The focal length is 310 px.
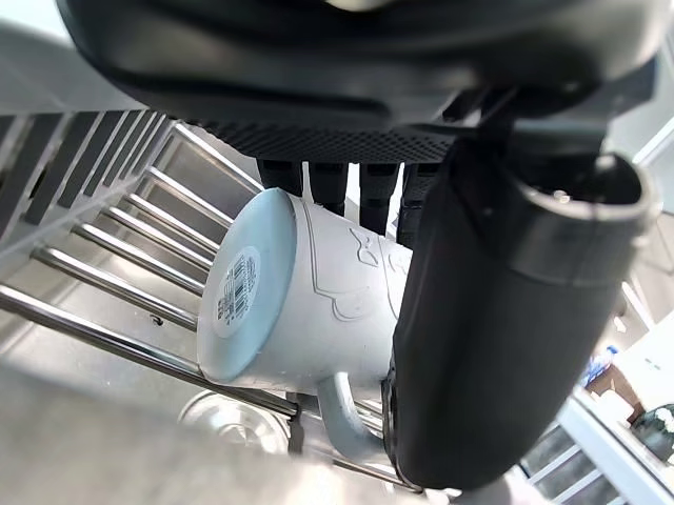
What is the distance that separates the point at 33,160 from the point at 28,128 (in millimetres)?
15

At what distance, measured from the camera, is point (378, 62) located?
0.045 m

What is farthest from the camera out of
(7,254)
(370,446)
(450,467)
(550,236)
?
(7,254)

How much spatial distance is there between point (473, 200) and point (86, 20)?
0.058 m

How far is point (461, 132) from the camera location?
0.189 feet

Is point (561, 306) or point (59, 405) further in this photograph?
point (59, 405)

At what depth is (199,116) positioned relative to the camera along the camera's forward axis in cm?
5.4

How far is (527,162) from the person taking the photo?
0.047 meters

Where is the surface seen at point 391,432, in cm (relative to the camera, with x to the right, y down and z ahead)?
(1.0, 4.1, 7.9)

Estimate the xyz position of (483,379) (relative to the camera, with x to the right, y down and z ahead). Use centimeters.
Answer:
(2.3, 2.0, 5.6)

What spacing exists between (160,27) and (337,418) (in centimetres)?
9.3

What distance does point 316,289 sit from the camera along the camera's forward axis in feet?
0.271

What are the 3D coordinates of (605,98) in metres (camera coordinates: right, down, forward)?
(0.038, -0.025, 0.047)

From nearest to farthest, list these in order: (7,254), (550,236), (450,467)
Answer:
(550,236)
(450,467)
(7,254)

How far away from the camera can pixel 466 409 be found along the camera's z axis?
60 millimetres

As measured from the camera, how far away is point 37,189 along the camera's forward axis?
115 mm

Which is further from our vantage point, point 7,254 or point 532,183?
point 7,254

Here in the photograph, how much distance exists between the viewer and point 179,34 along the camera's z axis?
40 millimetres

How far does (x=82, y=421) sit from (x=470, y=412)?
0.527 feet

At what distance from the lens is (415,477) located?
73 millimetres

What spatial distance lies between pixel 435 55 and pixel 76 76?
0.097 meters

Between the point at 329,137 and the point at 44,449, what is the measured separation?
160 mm

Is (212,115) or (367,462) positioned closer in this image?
(212,115)
